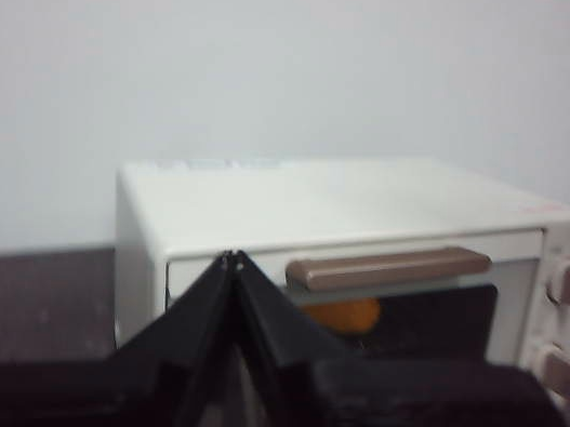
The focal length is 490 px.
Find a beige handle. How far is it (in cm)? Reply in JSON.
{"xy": [345, 272], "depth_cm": 28.8}
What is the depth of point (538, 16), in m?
0.96
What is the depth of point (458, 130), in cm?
96.3
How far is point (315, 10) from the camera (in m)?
0.81
